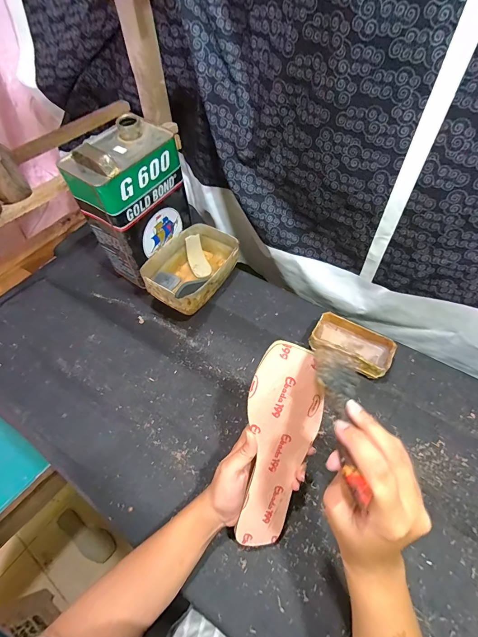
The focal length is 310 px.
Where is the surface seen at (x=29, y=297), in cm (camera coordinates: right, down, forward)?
(-41.9, -4.2, 62.5)

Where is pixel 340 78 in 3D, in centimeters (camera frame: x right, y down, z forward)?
(14.9, -35.0, 45.7)

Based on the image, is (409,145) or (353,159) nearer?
(409,145)

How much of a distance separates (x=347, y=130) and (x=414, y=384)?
16.56 inches

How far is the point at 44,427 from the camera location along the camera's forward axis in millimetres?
476

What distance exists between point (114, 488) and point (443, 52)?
710 mm

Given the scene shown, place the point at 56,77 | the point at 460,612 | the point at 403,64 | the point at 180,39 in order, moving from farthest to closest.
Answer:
the point at 56,77 → the point at 180,39 → the point at 403,64 → the point at 460,612

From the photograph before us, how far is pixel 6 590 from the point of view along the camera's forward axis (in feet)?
3.282

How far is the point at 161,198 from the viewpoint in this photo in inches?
21.19

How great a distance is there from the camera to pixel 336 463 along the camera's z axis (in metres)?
0.226

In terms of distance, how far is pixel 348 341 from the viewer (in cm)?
54.0

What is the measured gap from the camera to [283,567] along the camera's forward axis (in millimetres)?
372

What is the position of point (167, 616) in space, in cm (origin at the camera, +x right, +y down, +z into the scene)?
(-7.9, 32.8, 34.5)

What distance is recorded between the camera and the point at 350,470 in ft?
0.697

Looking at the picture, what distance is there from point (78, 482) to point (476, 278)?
29.36 inches

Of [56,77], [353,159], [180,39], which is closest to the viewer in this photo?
[353,159]

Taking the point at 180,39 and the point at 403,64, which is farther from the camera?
the point at 180,39

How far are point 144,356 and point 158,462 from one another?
180 mm

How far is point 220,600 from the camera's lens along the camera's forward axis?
0.356m

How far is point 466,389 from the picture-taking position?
1.618ft

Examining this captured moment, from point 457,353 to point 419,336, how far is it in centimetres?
9.3

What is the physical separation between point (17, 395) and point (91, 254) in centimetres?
33.0

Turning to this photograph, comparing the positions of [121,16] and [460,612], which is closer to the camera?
[460,612]
